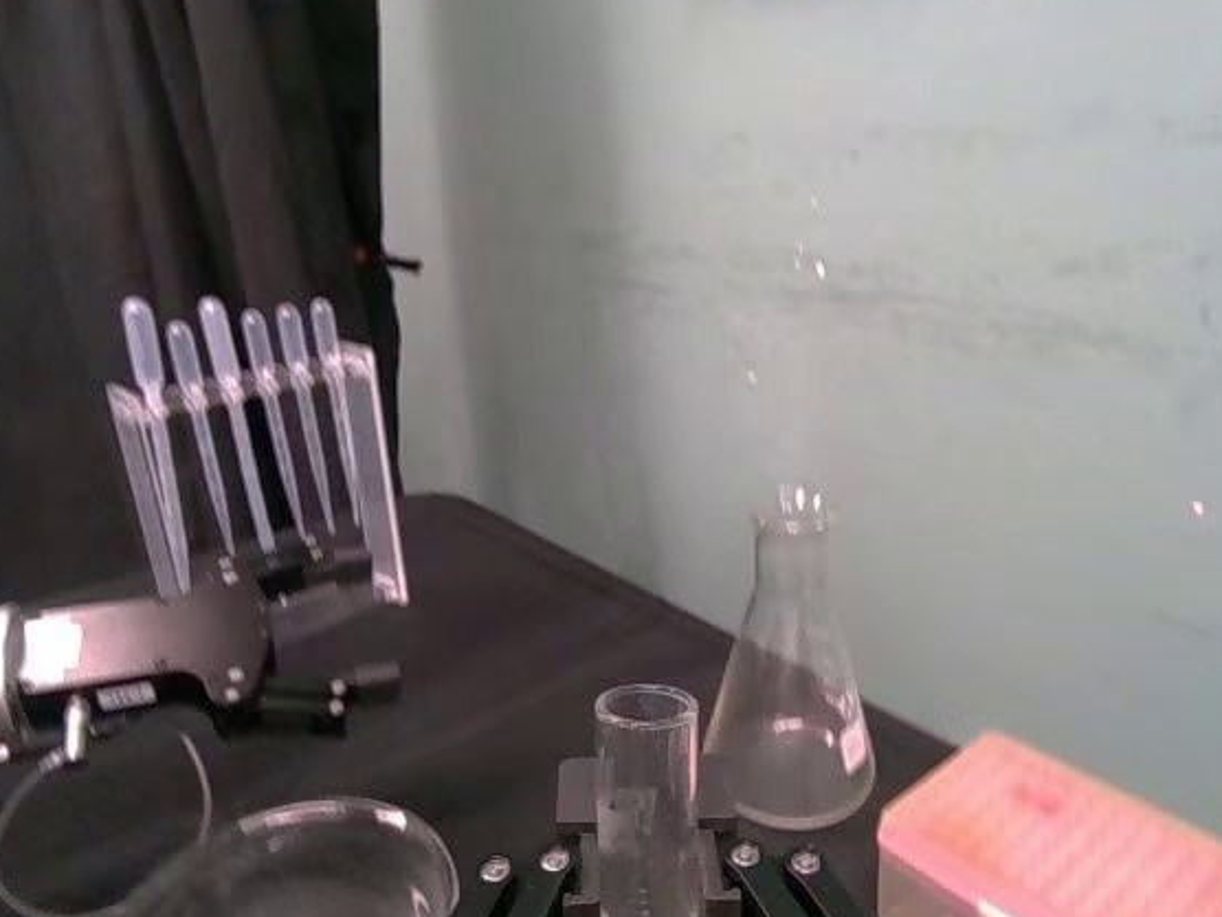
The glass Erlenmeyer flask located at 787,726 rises 15.7 cm from the table.
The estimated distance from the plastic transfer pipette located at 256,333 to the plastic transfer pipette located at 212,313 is 3.2 cm.
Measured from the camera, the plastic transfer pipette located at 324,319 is 58.2 cm away.
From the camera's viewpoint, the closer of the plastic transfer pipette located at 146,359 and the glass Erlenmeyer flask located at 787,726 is the glass Erlenmeyer flask.
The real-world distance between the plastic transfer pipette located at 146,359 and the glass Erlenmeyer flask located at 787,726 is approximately 41.0 cm.
